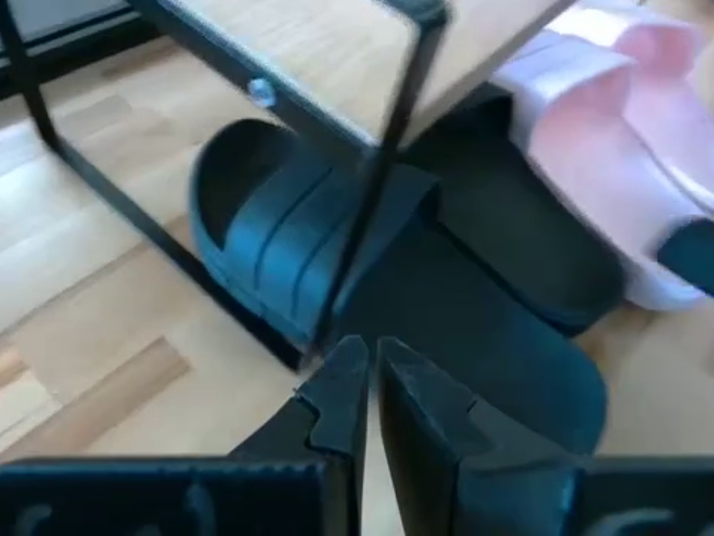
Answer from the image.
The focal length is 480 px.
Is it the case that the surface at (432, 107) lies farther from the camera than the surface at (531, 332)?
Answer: no
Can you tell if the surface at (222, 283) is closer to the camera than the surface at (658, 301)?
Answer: yes
